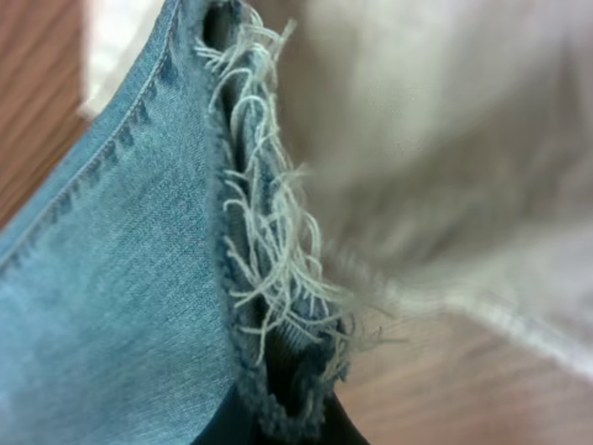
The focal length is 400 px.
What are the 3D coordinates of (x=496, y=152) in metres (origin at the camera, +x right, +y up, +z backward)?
(0.068, 0.024, -0.138)

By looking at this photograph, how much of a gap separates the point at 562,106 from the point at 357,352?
0.131 m

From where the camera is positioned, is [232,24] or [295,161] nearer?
[232,24]

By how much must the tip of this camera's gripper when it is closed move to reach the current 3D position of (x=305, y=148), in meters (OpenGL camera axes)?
(0.007, 0.062, -0.058)

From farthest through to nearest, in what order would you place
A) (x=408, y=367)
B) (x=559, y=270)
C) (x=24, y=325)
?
(x=24, y=325) → (x=408, y=367) → (x=559, y=270)

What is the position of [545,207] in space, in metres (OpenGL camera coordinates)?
(0.086, 0.005, -0.142)

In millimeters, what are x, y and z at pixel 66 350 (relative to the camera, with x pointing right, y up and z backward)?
(-133, -74, -225)

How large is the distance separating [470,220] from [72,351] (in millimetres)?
220

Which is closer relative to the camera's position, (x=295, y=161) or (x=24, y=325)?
(x=295, y=161)

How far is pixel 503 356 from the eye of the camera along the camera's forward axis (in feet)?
0.576

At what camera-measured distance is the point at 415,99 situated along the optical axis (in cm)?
13.6

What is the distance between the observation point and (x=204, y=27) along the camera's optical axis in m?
0.133

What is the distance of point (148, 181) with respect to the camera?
6.40 inches

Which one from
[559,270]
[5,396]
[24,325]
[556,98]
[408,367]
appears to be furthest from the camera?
[5,396]

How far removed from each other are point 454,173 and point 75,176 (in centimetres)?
16.0

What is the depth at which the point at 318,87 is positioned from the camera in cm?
14.2

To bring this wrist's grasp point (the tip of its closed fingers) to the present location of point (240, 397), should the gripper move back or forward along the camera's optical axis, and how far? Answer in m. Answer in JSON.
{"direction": "back", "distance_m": 0.028}

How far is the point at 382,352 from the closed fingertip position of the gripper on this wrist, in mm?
108

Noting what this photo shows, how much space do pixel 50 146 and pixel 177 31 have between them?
0.092m

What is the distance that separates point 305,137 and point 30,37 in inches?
4.82

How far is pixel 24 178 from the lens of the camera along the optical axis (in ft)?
0.637

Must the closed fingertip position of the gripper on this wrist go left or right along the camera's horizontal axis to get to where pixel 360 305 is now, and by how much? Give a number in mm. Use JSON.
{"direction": "right", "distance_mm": 32}

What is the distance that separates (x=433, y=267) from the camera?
16.2 cm

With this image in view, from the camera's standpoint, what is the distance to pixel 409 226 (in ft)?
0.516

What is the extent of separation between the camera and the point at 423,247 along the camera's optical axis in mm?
159

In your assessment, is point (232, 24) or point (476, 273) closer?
point (232, 24)

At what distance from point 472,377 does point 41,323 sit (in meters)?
0.228
